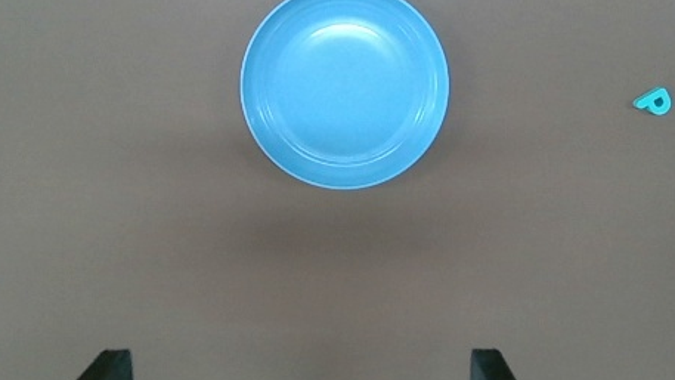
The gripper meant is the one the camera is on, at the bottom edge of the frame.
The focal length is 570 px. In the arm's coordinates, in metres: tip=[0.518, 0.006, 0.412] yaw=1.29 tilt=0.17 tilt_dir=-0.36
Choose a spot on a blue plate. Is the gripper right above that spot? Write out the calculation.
Blue plate: pixel (344, 86)
Spot straight below the gripper: (334, 100)
Error right in the picture ≈ 0.011 m
Error up in the picture ≈ 0.013 m
Picture right, in the arm's axes = (cos(yaw), sin(yaw)) = (cos(1.29), sin(1.29)) = (0.277, 0.961)
Picture up, in the arm's axes = (-sin(yaw), cos(yaw)) = (-0.961, 0.277)
Move = error right · picture right + error up · picture up = 0.011 · (0.277, 0.961) + 0.013 · (-0.961, 0.277) = (-0.009, 0.014) m
Target = tip + move = (0.518, 0.006) + (-0.009, 0.014) = (0.509, 0.020) m
Distance to move = √((-0.009)² + 0.014²) = 0.017 m
Lined up (within 0.02 m)? 0.017 < 0.02, so yes
